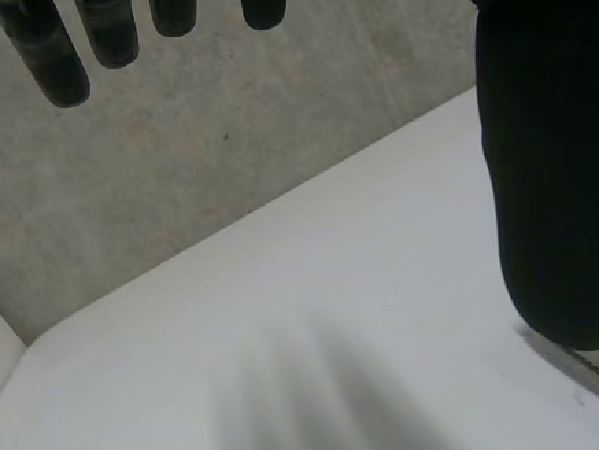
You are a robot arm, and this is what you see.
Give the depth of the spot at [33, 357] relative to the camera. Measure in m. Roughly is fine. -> 0.62
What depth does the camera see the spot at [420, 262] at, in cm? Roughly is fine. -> 37
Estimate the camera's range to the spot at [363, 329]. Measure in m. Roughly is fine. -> 0.33
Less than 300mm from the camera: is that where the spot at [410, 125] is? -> No
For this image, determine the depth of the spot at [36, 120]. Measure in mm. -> 620
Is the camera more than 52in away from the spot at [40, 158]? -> No
